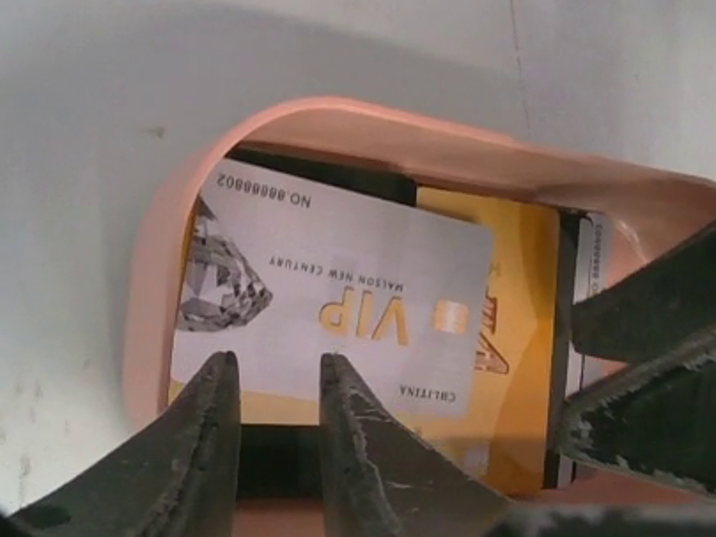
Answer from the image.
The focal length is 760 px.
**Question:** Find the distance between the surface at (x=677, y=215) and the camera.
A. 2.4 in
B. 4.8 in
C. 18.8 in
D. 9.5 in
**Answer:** D. 9.5 in

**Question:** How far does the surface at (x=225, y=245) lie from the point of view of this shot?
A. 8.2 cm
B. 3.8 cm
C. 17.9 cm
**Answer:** C. 17.9 cm

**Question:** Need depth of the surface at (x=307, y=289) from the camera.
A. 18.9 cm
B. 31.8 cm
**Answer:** A. 18.9 cm

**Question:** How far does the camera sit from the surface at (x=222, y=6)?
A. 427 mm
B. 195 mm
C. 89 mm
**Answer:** B. 195 mm

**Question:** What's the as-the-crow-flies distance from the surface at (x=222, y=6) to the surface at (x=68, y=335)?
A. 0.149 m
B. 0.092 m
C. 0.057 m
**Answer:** B. 0.092 m

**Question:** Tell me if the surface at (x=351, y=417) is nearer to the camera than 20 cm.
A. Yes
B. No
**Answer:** A. Yes

